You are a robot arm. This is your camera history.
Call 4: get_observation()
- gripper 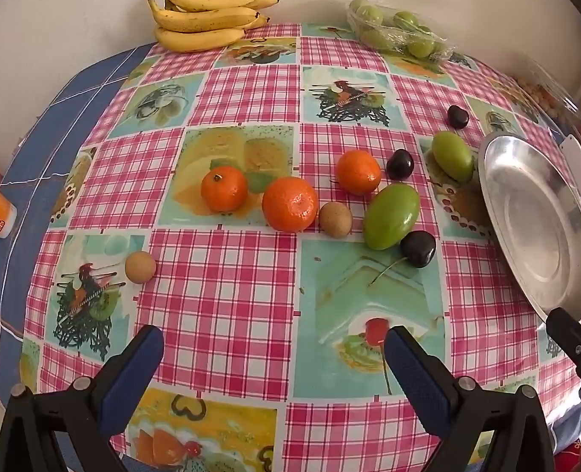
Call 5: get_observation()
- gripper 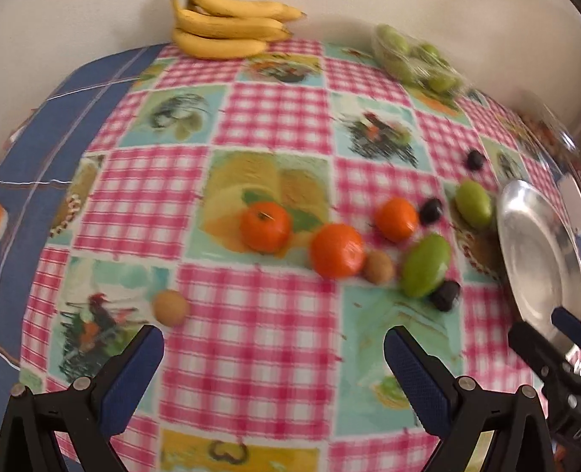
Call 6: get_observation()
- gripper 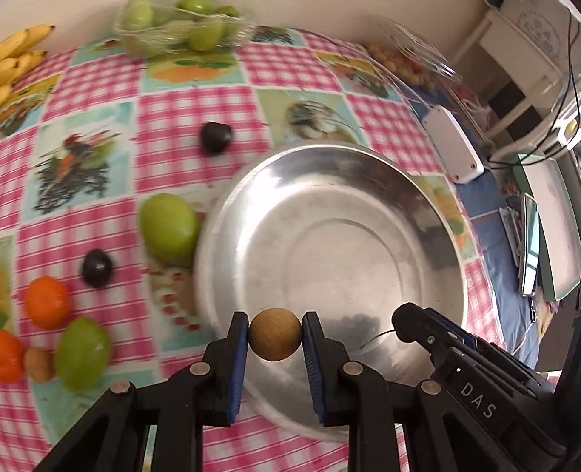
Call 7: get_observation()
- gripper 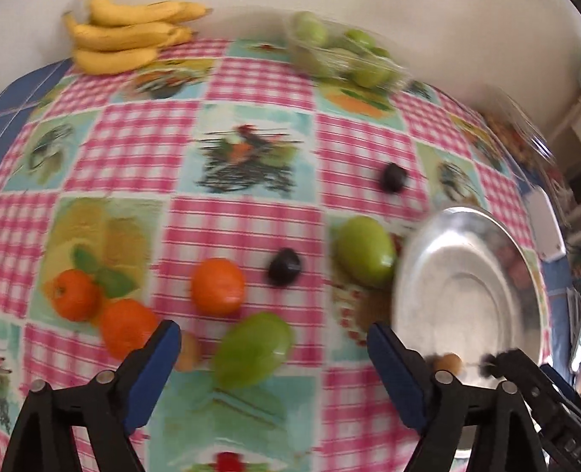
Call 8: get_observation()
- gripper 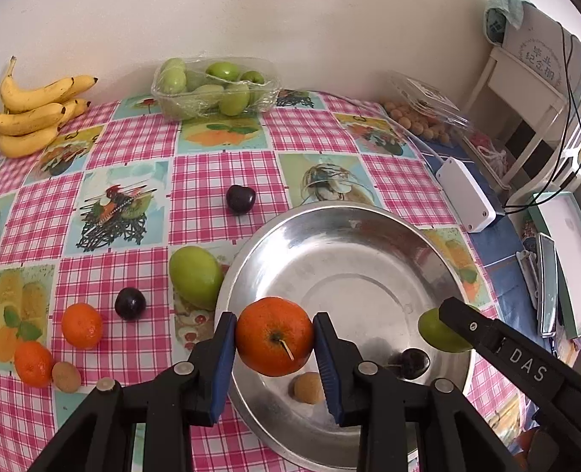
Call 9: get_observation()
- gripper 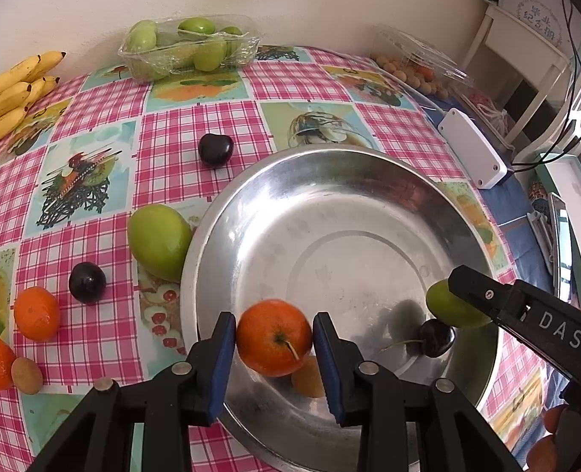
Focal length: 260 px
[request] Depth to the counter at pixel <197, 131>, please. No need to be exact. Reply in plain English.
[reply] 22 cm.
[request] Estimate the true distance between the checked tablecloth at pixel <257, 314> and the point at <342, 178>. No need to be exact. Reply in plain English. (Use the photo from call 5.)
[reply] Just about 15 cm.
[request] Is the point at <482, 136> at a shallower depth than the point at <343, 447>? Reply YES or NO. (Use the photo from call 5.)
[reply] NO
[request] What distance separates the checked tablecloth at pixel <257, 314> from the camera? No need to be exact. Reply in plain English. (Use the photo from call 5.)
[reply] The camera is 18 cm from the checked tablecloth at pixel <257, 314>.
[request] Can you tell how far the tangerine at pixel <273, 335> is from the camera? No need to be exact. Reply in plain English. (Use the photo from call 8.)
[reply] Approximately 10 cm.
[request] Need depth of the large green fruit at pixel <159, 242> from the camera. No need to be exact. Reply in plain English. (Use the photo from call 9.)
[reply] It's about 13 cm away.
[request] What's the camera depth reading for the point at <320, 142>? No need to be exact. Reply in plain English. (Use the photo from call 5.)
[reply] Somewhere near 27 cm.
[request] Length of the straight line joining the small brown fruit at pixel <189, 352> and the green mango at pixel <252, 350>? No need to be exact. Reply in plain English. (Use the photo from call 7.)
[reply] Just about 4 cm.
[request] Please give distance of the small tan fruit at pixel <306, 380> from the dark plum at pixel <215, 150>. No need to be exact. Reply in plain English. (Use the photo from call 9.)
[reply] Just about 17 cm.
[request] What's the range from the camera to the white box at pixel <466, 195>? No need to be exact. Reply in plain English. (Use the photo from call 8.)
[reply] 32 cm.
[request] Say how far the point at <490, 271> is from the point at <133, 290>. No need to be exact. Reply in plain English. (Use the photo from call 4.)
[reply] I get 31 cm.
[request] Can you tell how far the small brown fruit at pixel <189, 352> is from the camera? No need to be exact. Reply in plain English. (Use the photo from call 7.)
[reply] 13 cm from the camera.
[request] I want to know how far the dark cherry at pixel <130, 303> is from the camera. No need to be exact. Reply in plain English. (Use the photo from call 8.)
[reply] Estimated at 17 cm.
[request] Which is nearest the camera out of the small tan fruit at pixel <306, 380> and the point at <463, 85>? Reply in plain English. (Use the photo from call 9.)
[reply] Should be the small tan fruit at pixel <306, 380>.
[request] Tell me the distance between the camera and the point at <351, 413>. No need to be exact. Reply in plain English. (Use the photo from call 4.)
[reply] Maybe 14 cm.
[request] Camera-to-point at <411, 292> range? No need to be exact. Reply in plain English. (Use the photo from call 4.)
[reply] The point at <411, 292> sits about 18 cm away.
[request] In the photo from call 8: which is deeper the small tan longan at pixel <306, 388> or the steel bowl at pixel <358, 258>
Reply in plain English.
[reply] The steel bowl lies farther out.
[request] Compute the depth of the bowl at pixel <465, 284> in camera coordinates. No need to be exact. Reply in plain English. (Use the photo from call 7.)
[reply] About 21 cm.
